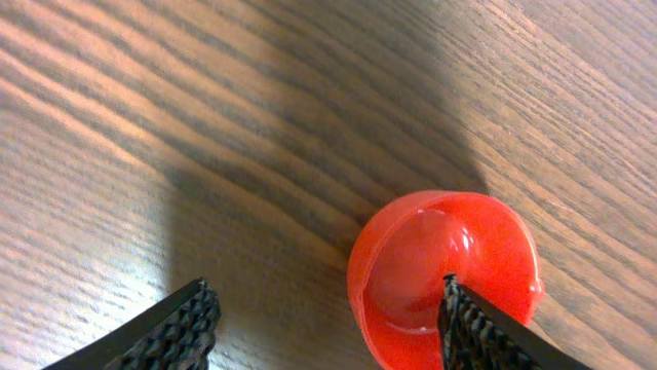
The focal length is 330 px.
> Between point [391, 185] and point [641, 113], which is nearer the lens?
point [391, 185]
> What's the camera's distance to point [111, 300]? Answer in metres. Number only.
0.113
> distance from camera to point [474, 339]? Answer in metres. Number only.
0.079
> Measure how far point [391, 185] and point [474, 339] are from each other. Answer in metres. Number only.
0.070
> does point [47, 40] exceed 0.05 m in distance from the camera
yes
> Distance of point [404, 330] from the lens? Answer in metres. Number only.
0.127
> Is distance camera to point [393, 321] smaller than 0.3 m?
yes
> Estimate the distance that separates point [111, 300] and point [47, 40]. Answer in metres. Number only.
0.091
